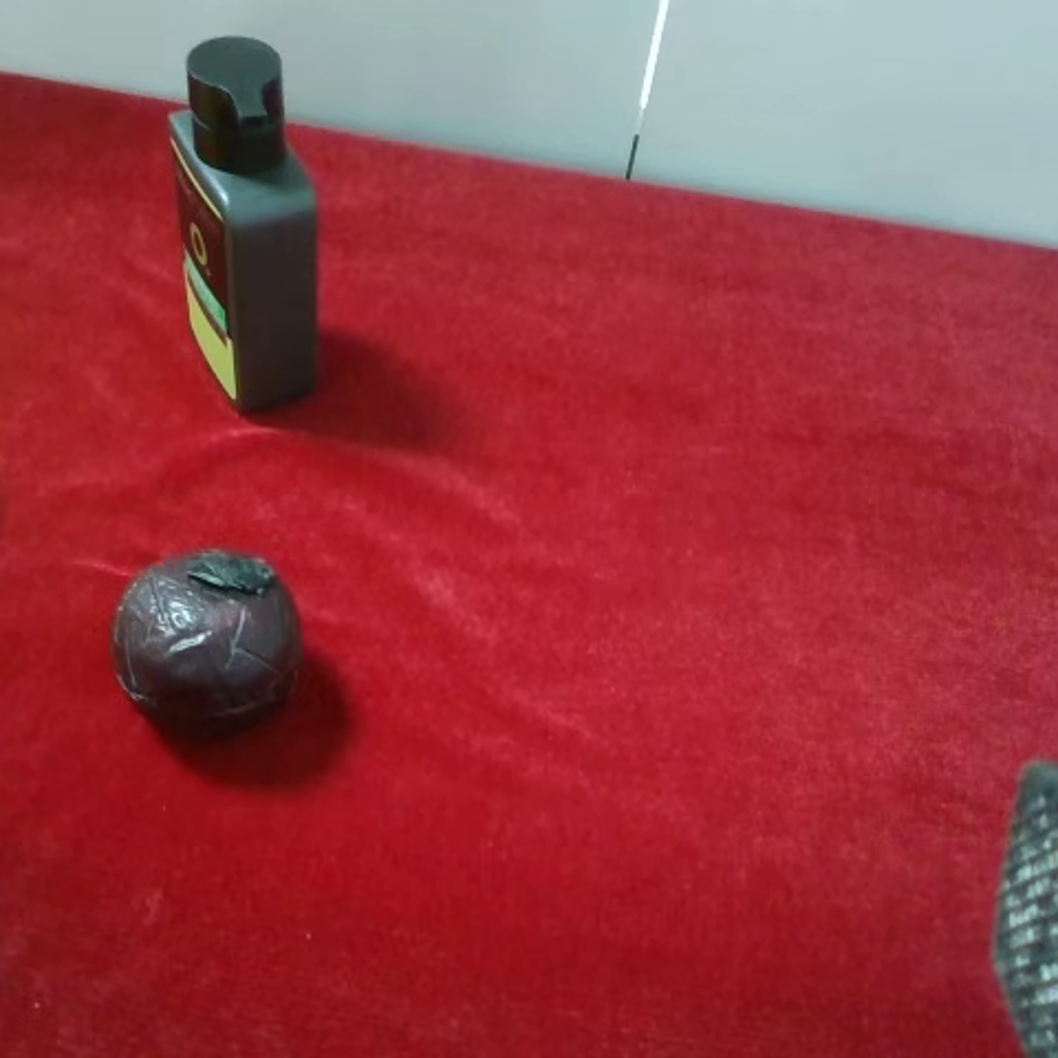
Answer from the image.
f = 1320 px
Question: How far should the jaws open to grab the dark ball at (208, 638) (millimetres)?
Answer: Approximately 56 millimetres.

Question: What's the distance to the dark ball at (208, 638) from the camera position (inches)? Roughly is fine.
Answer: Close to 15 inches.

